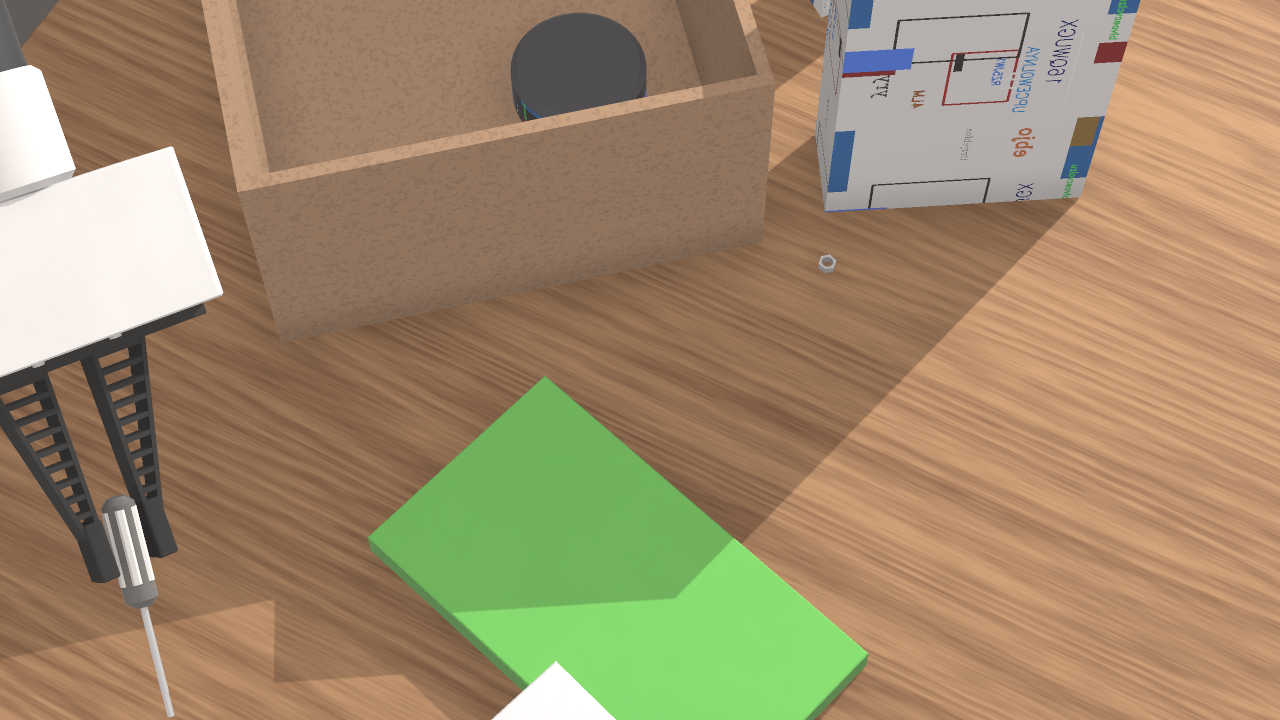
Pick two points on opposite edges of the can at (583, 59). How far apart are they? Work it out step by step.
True span ~ 8.3 cm
Opposite edges: (511, 74), (641, 48)
Span in the image = sqrt((641 - 511)**2 + (74 - 48)**2) = 133 px
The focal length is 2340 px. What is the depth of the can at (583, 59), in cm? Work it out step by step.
Distance from the camera = focal length * true span / span in the image = 2340 * 8.3 / 133 = 146.0 cm
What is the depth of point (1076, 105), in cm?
136.5
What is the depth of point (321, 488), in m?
1.364
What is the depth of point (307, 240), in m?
1.318
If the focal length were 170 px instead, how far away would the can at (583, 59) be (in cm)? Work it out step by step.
Distance from the camera = focal length * true span / span in the image = 170 * 8.3 / 133 = 10.6 cm
